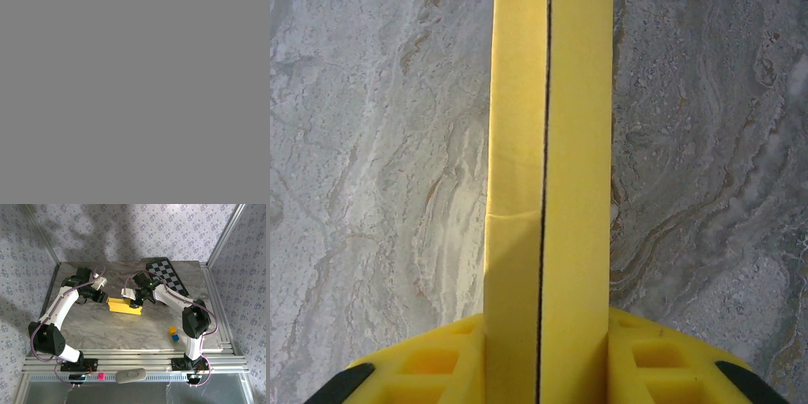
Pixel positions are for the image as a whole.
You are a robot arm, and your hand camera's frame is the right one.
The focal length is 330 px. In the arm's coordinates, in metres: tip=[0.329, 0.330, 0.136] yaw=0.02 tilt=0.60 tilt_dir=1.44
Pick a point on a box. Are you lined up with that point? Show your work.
Box: pixel (551, 168)
Where the gripper would land, going straight down: (544, 326)
Gap right in the image ≈ 0.000 m
Gap up in the image ≈ 0.038 m
Image right, in the arm's axes = (cos(yaw), sin(yaw)) = (cos(0.02), sin(0.02)) = (1.000, 0.020)
Image up, in the arm's axes = (-sin(yaw), cos(yaw)) = (-0.020, 1.000)
Move = gap right * image right + gap up * image up = 0.000 * (1.000, 0.020) + 0.038 * (-0.020, 1.000) = (-0.001, 0.038) m
Target = tip + move = (0.329, 0.330) + (-0.001, 0.038) = (0.328, 0.368) m
Distance to move = sqrt((-0.001)^2 + 0.038^2) = 0.038 m
Lined up (within 0.02 m)? 0.038 >= 0.02, so no
